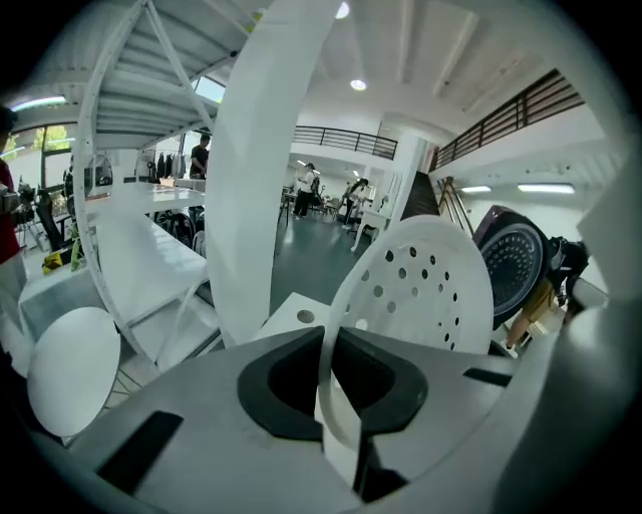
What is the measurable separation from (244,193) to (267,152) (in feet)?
0.57

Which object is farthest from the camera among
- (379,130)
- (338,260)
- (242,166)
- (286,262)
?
(379,130)

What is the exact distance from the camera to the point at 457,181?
116.77 inches

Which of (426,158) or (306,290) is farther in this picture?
(426,158)

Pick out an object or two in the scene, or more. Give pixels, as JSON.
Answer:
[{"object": "tray", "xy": [427, 291]}]

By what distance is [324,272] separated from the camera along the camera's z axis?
180.8 cm

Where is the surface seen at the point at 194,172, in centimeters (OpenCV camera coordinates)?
(-253.4, -160.7, 217.3)

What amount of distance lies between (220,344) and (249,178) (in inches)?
42.31

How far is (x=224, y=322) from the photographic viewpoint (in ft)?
2.29

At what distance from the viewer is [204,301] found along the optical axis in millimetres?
983

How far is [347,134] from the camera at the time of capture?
4.71m

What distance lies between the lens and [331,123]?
464.9 cm

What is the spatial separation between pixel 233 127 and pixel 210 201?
0.908 feet

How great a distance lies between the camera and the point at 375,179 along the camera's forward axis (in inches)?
193.50

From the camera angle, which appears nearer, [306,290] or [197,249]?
[197,249]

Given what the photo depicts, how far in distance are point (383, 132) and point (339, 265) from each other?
18.167ft

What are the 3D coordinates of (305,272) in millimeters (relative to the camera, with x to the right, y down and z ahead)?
(-217, 206, 1712)

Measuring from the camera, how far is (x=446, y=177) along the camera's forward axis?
321.6 centimetres
